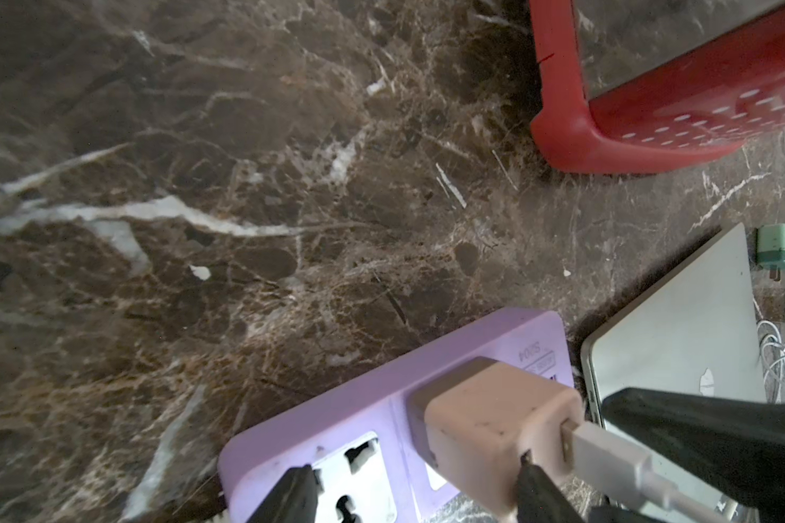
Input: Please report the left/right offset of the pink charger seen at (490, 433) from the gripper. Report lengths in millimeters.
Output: Around 22 mm right.
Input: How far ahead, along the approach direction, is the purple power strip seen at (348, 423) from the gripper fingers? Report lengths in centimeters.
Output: Estimated 2.4 cm.
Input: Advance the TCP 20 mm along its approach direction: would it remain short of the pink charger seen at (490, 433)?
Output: no
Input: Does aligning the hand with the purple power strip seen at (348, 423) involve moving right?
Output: no
